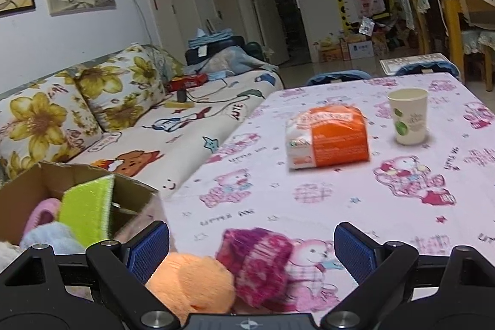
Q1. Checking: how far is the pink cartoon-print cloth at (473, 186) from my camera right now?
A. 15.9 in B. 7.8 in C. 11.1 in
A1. C

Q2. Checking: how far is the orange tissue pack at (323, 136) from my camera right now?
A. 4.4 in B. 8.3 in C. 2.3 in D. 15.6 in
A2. D

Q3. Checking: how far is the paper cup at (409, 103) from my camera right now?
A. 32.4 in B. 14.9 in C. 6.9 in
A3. B

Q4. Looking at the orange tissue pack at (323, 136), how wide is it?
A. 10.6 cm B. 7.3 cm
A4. A

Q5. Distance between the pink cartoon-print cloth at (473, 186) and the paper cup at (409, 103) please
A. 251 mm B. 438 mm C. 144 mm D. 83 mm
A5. C

